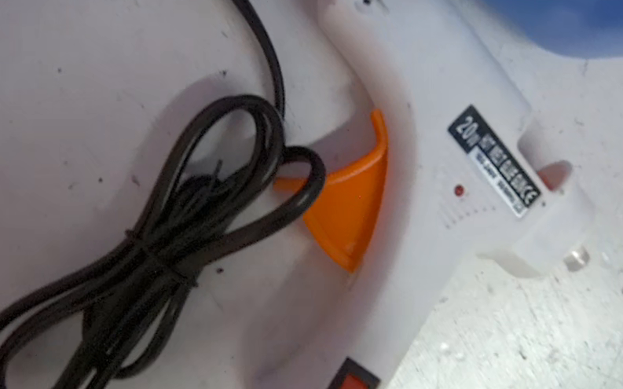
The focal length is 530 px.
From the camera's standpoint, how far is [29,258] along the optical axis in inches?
5.56

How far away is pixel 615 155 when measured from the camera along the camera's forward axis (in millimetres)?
156

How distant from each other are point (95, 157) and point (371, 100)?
76 millimetres

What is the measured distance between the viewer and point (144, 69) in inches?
5.57

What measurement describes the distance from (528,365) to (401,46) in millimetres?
97

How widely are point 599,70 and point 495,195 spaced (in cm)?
5.8

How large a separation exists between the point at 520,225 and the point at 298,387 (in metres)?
0.067

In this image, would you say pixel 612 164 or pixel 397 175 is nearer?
pixel 397 175

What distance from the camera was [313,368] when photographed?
5.19 inches

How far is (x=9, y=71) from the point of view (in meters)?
0.138

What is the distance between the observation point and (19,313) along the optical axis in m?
0.135

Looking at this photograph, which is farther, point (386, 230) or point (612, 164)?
point (612, 164)

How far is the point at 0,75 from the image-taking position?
138mm

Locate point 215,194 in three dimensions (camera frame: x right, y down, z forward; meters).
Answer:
(-0.024, 0.000, 0.135)

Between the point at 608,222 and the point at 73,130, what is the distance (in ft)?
0.510

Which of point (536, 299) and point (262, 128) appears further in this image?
point (536, 299)

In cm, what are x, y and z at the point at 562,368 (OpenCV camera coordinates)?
(7.7, 4.9, 15.8)

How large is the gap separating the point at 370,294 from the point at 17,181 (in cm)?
9.4

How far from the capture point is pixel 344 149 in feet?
0.486

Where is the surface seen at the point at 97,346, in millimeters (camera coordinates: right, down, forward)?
(-50, 34, 130)

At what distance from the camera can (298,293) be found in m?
0.150
